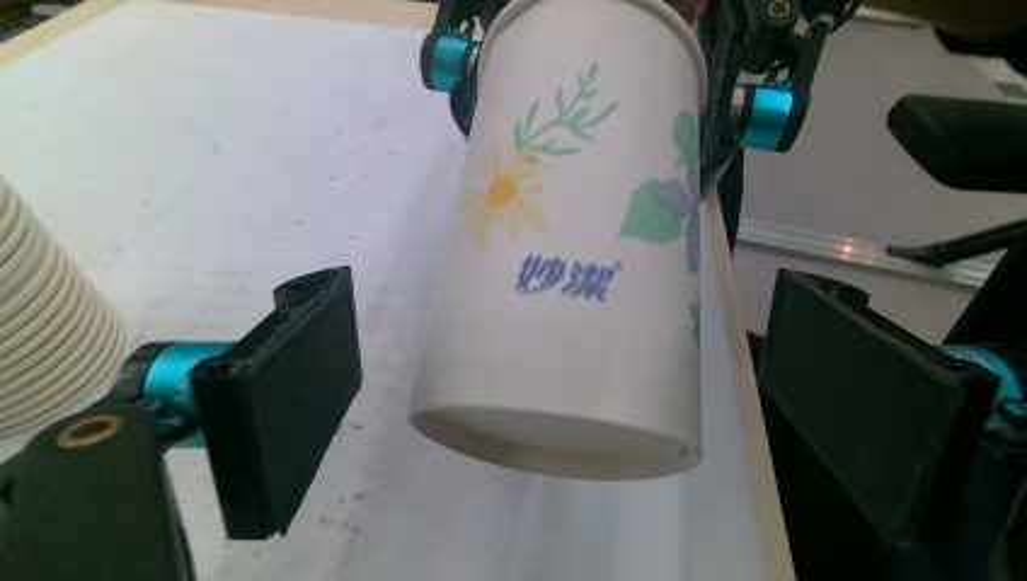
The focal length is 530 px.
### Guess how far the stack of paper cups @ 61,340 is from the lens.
about 19.4 centimetres

